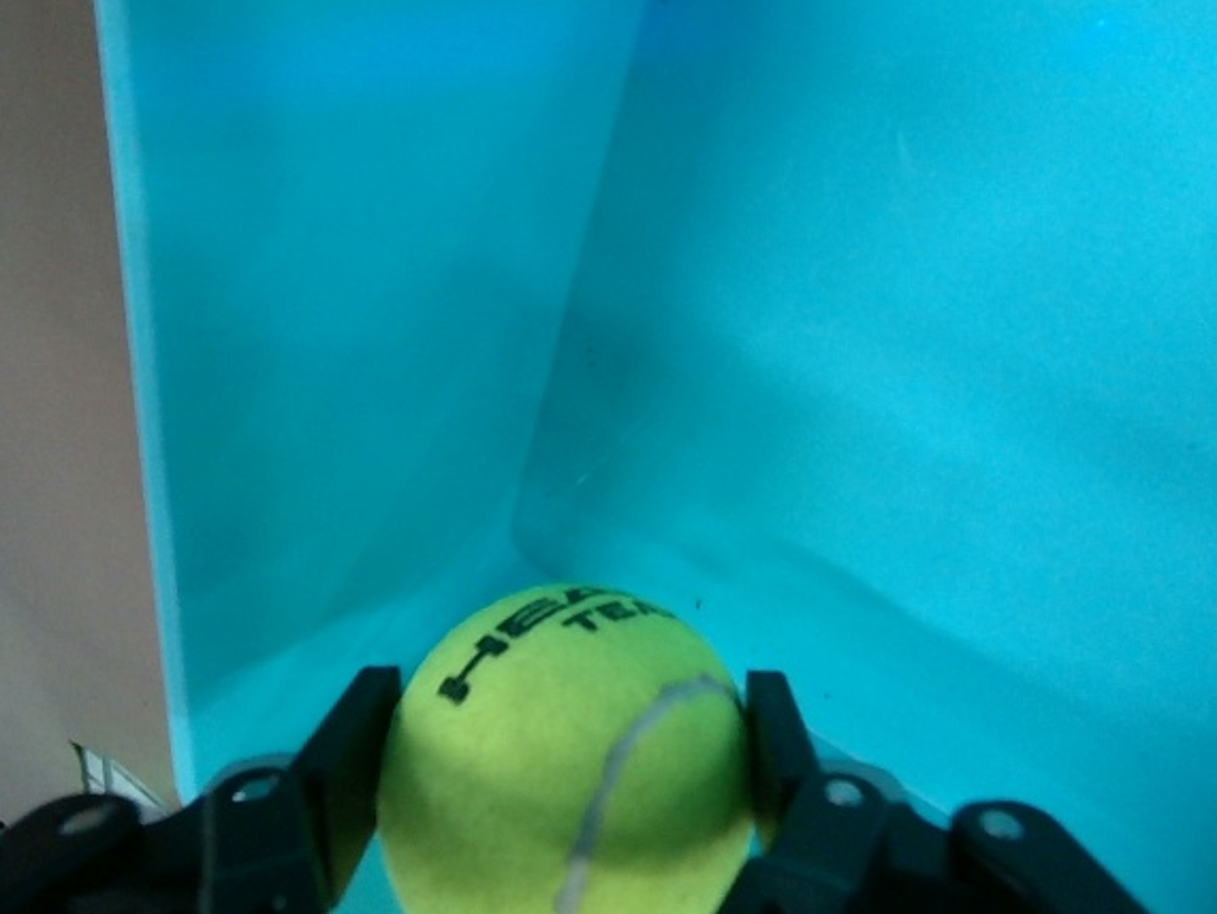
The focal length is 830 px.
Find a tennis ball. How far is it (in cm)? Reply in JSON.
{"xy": [564, 767], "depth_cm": 12.3}
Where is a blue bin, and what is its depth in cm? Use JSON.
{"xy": [801, 265], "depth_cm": 16.4}
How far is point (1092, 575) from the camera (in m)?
0.165
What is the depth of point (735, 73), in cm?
15.3
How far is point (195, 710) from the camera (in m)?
0.149
